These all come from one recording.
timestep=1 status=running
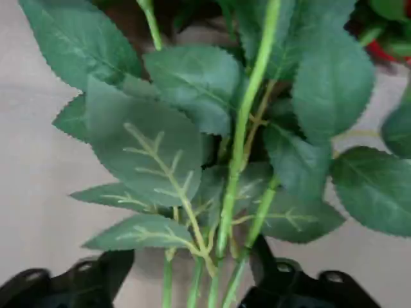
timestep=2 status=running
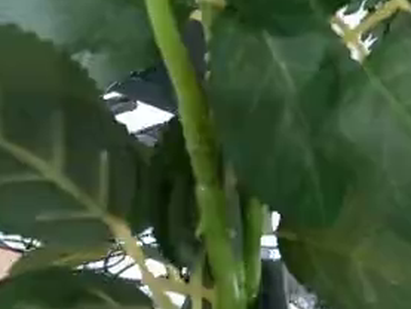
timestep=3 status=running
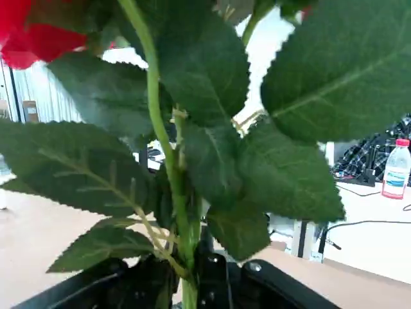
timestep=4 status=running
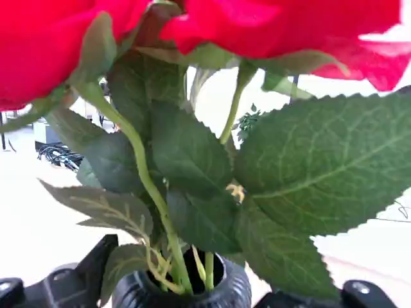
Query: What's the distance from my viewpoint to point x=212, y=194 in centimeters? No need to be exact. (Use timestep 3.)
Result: 10 cm
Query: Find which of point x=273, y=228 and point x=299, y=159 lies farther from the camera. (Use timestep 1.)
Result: point x=273, y=228
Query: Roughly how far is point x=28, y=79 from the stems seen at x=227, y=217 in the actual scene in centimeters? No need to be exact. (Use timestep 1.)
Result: 14 cm
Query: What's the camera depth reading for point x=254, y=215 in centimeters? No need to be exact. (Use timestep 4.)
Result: 9 cm
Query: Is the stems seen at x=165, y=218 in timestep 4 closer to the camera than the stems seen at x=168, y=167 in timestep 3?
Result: nope
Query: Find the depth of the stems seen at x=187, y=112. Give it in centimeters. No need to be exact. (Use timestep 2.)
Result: 10 cm
